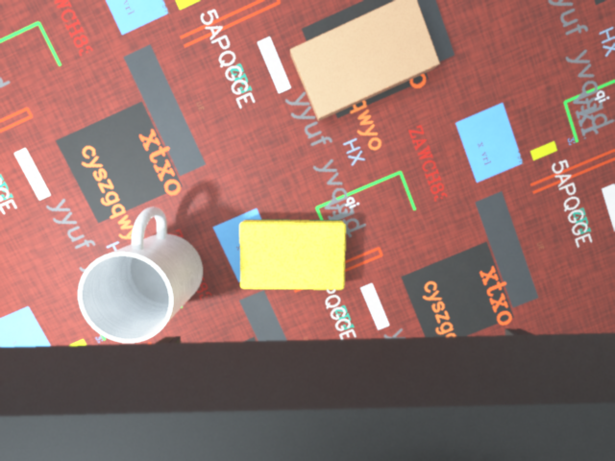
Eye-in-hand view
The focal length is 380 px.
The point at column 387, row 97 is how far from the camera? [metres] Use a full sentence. The point at column 387, row 97 sits 0.410m from the camera.
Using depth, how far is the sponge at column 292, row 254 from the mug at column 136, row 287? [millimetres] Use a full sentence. From the sponge at column 292, row 254 to the mug at column 136, row 287 it is 189mm.
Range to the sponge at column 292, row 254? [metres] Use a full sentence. The sponge at column 292, row 254 lies at roughly 0.408m from the camera.
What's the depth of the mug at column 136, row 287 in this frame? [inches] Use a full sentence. The estimated depth of the mug at column 136, row 287 from the camera is 17.2in.
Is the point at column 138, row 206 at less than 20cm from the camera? No.
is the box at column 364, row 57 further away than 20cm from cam Yes.
